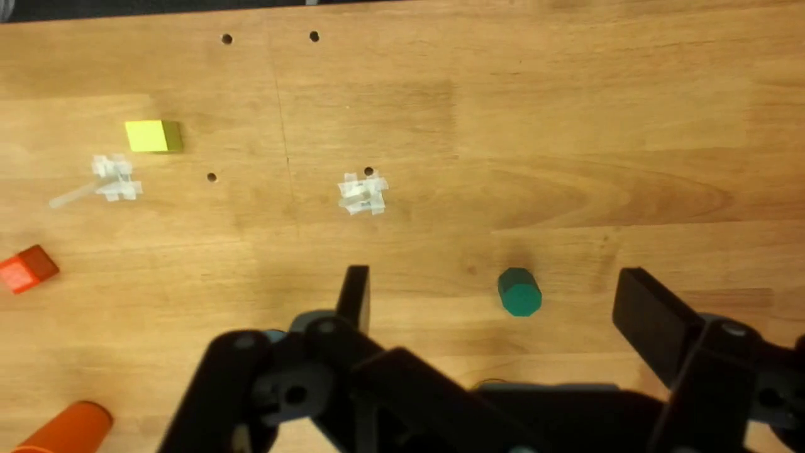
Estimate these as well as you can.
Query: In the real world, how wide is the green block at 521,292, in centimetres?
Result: 4.0 centimetres
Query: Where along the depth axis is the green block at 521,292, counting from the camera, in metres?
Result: 0.459 metres
